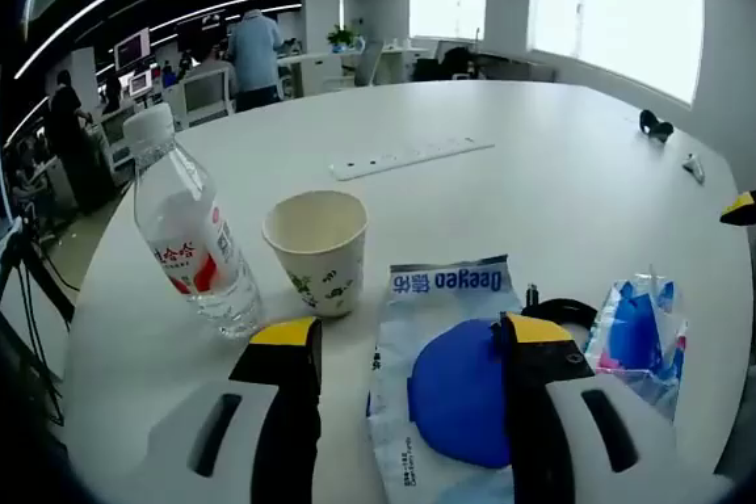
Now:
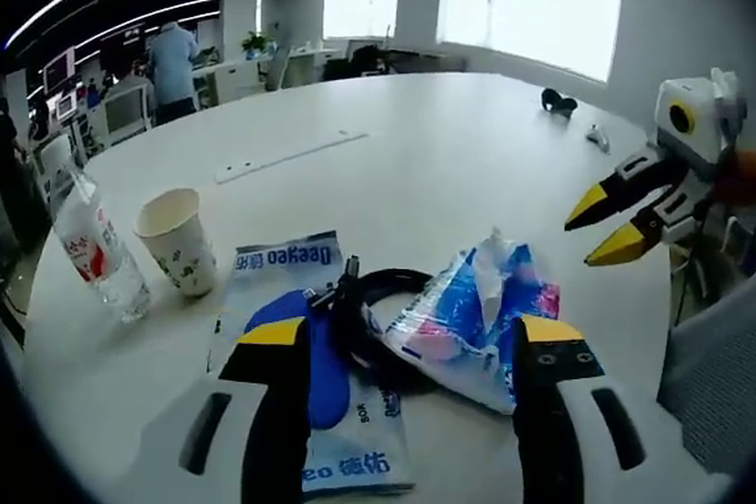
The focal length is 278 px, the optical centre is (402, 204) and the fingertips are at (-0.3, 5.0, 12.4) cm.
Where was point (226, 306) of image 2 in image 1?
[383, 335]
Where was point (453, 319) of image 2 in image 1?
[621, 353]
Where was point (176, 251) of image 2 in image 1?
[331, 271]
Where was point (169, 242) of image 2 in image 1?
[326, 261]
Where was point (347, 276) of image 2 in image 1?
[531, 308]
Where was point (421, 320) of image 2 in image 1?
[601, 355]
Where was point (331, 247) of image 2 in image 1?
[502, 272]
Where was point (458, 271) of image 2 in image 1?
[619, 305]
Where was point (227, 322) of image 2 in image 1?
[389, 355]
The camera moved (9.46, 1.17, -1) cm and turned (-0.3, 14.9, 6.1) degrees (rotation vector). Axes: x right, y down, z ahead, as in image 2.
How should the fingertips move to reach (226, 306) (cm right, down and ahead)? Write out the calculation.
Same point in image 1: (383, 335)
Lens distortion: too large to triangulate
Estimated depth: about 18.6 cm
Right of the camera: about -14.7 cm
Down from the camera: about 8.5 cm
From the fingertips = (right, down, depth) - fingertips = (-14.7, 8.5, 18.6) - (-0.3, 5.0, 12.4) = (-14.4, 3.5, 6.2) cm
Between the fingers? no
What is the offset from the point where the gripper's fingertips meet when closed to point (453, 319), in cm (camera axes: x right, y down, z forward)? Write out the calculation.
Same point in image 1: (621, 353)
Lens distortion: too large to triangulate
Estimated depth: about 18.3 cm
Right of the camera: about 3.6 cm
Down from the camera: about 8.2 cm
From the fingertips = (right, down, depth) - fingertips = (3.6, 8.2, 18.3) - (-0.3, 5.0, 12.4) = (3.9, 3.2, 5.9) cm
Between the fingers? no
